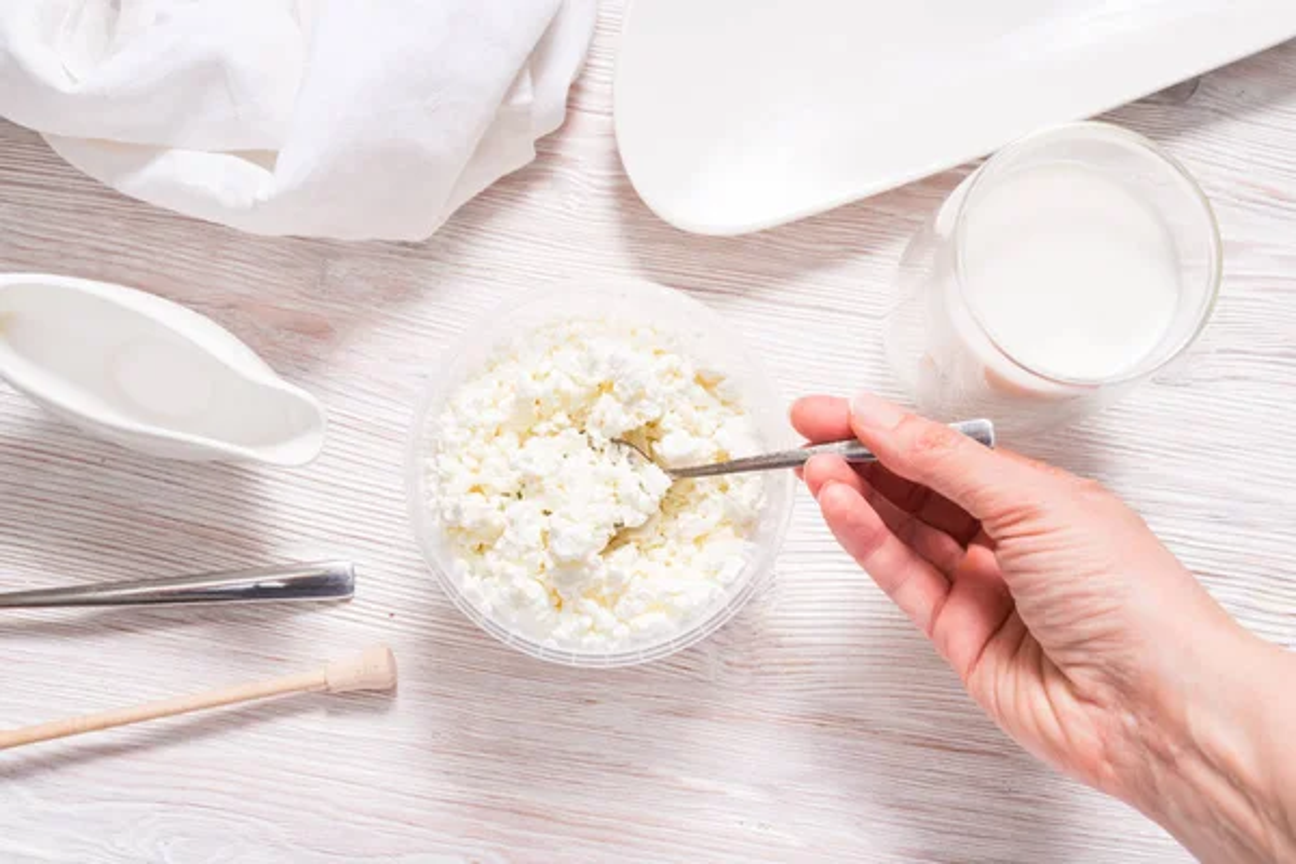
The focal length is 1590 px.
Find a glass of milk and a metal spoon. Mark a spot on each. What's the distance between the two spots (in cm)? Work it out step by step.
Glass of milk: at (1055, 279), depth ~ 46.5 cm
Metal spoon: at (804, 454), depth ~ 45.0 cm
Offset across the image ~ 9.1 cm
Depth offset = 46.5 - 45.0 = 1.5 cm
Straight-line distance = sqrt(offset across the image**2 + depth offset**2) = sqrt(9.1**2 + 1.5**2) = 9.2 cm
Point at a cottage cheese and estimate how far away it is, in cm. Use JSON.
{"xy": [595, 493], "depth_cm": 45.5}
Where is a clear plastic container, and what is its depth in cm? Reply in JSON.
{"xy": [696, 346], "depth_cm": 48.5}
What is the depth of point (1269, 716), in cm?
40.4
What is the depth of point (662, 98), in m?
0.494
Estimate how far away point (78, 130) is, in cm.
48.2
